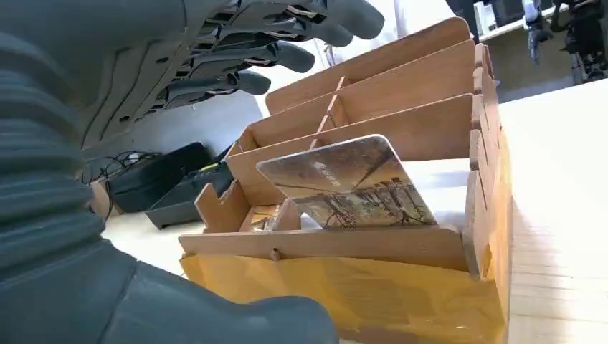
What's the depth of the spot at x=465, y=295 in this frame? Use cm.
roughly 12 centimeters
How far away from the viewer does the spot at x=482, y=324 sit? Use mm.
roughly 122 millimeters
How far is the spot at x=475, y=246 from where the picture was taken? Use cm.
roughly 11 centimeters
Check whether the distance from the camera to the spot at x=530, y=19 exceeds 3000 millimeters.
no
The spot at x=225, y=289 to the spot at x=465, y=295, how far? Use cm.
roughly 16 centimeters
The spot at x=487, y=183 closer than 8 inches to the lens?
yes
